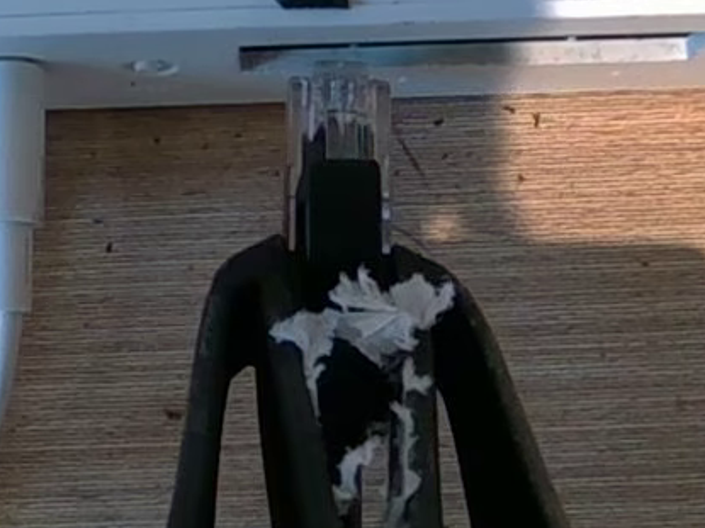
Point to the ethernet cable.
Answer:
(335, 123)

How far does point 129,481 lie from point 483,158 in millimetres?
66

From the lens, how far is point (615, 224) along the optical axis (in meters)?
0.16

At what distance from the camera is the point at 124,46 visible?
0.12 metres

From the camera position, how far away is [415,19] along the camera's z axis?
0.12m

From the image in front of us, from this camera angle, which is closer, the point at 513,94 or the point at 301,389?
the point at 301,389

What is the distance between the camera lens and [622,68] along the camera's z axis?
14.3 centimetres

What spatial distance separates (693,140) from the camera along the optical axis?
0.518 ft

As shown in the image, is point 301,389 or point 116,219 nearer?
point 301,389

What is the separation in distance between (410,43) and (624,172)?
0.04 meters

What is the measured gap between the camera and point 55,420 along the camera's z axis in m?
0.15

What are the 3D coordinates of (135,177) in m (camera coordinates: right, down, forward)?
(-0.030, -0.012, 0.153)

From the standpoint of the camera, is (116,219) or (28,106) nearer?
(28,106)

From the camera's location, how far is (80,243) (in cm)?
15.1

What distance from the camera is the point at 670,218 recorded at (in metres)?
0.16

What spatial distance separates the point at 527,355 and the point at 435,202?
24 millimetres

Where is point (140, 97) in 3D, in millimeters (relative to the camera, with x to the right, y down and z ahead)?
(-28, -22, 146)
